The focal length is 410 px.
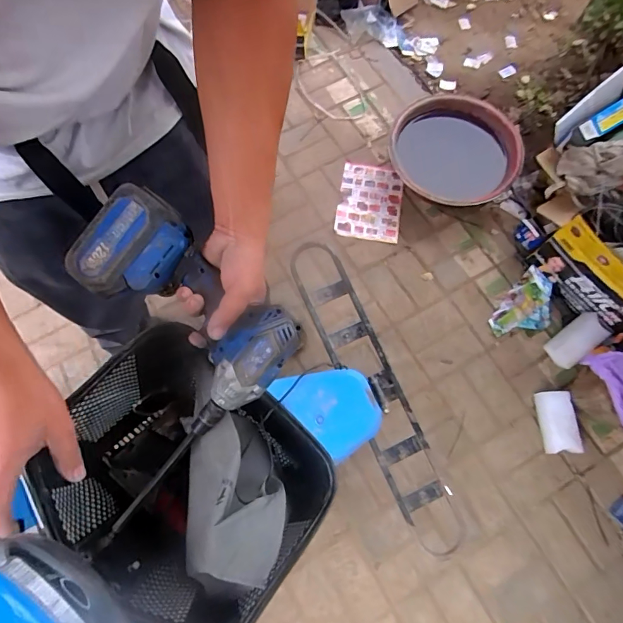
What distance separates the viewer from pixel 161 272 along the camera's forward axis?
0.421 metres

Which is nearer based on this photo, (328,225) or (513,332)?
(513,332)

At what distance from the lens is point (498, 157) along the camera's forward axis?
1301mm

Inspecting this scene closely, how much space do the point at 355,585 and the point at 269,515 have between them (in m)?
0.771

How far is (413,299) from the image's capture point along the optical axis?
1239mm

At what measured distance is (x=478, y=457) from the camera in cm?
110.0

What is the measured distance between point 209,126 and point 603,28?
1700 millimetres

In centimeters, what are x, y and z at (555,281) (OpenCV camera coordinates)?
(70.2, -8.6, 121.1)

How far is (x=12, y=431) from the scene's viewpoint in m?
0.342

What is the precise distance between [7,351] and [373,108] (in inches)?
56.40

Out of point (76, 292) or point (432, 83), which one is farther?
point (432, 83)

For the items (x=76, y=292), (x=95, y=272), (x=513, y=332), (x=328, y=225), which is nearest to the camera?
(x=95, y=272)

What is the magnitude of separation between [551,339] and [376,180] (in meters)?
0.714

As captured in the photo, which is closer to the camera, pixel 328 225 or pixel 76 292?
pixel 76 292

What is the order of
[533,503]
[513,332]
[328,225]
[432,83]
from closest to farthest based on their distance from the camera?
[533,503]
[513,332]
[328,225]
[432,83]

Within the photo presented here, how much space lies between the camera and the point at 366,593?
3.293 feet

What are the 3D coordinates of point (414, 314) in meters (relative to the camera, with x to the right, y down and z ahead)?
(0.302, 0.009, 1.225)

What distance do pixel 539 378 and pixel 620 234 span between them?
424 millimetres

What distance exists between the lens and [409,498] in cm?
98.0

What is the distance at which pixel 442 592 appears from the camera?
1.000 metres

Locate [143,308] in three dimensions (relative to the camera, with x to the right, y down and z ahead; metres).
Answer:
(-0.413, -0.008, 1.004)

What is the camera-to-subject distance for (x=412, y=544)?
1.028m

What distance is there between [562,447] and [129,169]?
115.2 cm
